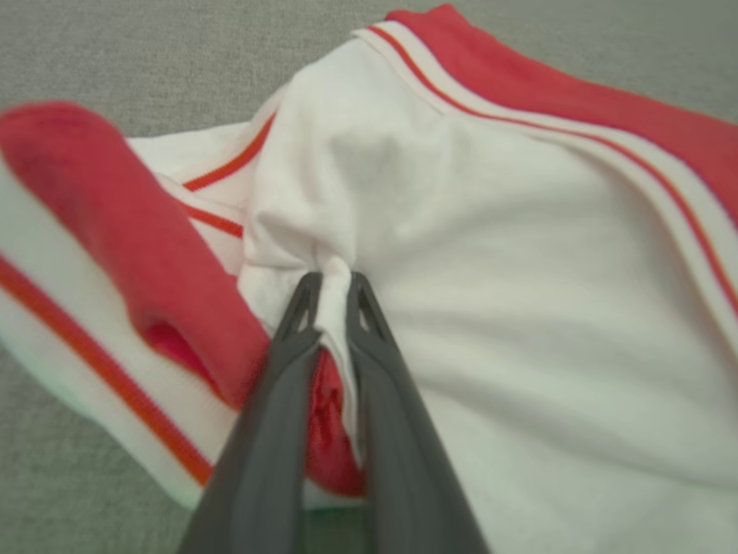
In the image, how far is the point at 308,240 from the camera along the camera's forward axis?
9.6 centimetres

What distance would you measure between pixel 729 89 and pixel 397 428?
0.709ft

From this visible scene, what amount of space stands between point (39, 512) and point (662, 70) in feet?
0.844

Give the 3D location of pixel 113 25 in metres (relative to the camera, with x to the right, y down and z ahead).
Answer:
(-0.100, -0.099, 0.130)

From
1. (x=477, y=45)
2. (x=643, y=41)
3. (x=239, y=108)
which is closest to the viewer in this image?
(x=239, y=108)

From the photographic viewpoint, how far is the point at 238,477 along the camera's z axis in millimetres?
54

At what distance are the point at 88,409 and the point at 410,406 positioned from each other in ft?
0.226

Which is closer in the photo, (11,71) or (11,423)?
(11,423)

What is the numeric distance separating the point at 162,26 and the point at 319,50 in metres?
0.063

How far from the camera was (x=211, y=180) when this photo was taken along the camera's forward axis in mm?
103

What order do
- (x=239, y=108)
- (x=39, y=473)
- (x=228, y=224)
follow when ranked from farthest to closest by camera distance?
(x=239, y=108) > (x=228, y=224) > (x=39, y=473)

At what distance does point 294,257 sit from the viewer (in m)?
0.095

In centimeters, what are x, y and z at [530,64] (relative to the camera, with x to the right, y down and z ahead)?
(6.1, -8.1, 14.6)

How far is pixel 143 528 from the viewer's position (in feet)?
0.220

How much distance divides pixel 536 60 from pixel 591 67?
2.4cm

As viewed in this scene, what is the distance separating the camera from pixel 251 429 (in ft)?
0.198

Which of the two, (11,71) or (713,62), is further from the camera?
(713,62)

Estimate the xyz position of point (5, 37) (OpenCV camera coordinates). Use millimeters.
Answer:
(-139, -93, 120)

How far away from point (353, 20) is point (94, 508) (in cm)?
18.2

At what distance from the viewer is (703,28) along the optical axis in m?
0.206

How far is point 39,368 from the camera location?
76 mm

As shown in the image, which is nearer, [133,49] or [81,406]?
[81,406]

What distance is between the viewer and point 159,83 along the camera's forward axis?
118 mm
